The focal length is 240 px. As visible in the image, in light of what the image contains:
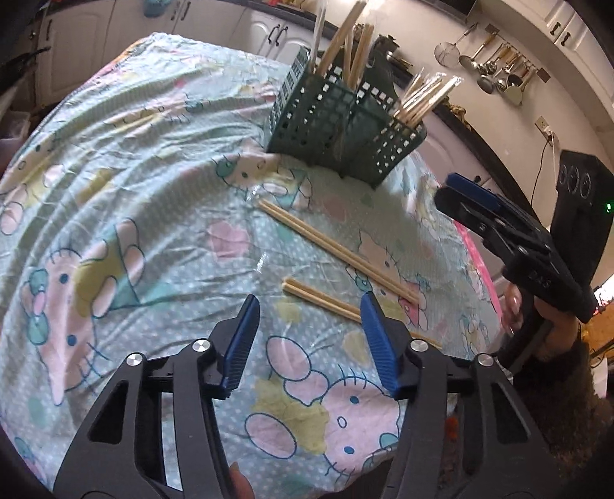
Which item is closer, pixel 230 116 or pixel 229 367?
pixel 229 367

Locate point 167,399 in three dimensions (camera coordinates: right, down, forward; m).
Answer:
(-0.077, 0.086, 0.093)

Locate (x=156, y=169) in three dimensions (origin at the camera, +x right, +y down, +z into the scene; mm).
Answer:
(-129, -65, 167)

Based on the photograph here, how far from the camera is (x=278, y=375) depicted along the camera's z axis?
13.3 centimetres

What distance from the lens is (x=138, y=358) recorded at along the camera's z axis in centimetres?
6.1

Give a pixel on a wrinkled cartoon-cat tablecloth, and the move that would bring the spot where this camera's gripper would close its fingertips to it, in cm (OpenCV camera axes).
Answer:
(134, 172), offset (-14.3, -9.5, 2.2)

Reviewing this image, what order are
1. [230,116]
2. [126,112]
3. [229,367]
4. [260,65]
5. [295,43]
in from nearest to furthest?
[229,367] → [126,112] → [230,116] → [260,65] → [295,43]

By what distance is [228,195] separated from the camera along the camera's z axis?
0.630 feet

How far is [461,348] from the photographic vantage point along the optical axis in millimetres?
237

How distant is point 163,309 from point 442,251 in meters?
0.376

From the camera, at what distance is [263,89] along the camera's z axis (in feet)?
1.141

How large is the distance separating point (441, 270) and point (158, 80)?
49.1cm

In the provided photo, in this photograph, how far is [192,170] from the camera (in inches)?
6.73

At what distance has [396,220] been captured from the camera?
1.014ft

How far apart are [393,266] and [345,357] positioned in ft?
0.410

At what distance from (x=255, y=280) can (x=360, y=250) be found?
11.8cm

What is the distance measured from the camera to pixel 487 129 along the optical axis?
864mm

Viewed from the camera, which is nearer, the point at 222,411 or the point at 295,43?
the point at 222,411
